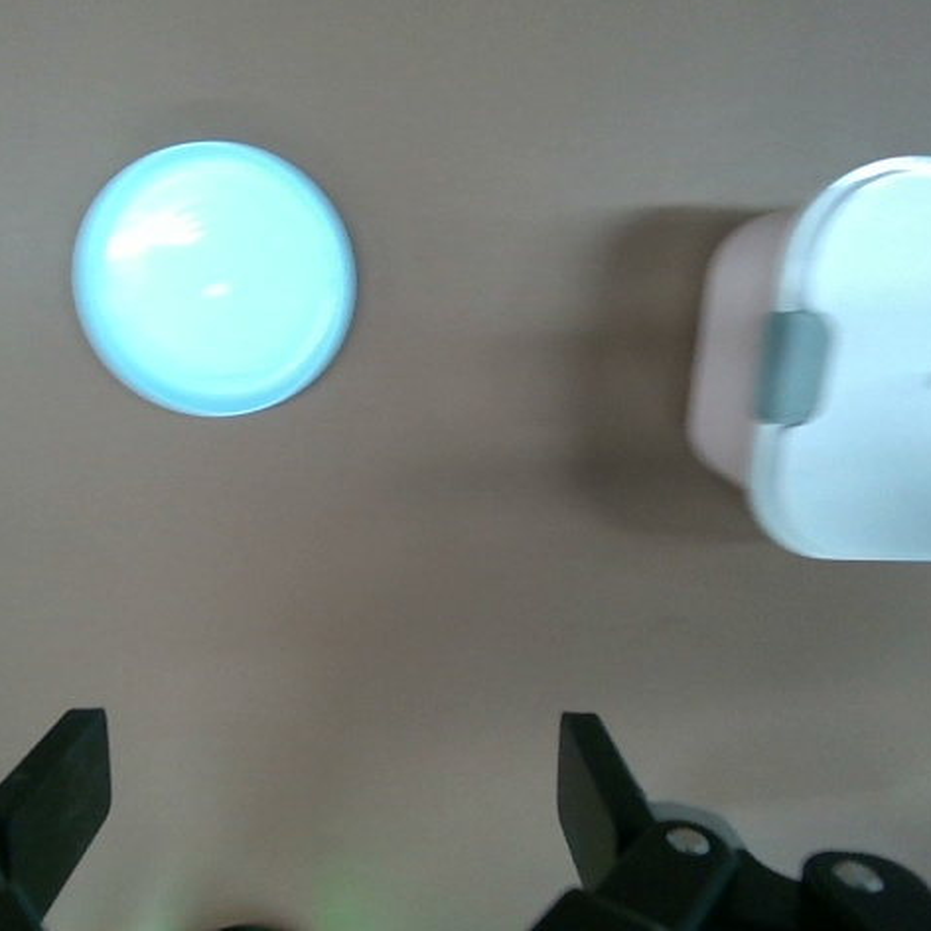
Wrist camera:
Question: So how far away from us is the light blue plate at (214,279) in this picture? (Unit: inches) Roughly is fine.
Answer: I'd estimate 21 inches.

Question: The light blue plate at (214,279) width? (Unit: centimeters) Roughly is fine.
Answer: Maybe 19 centimeters.

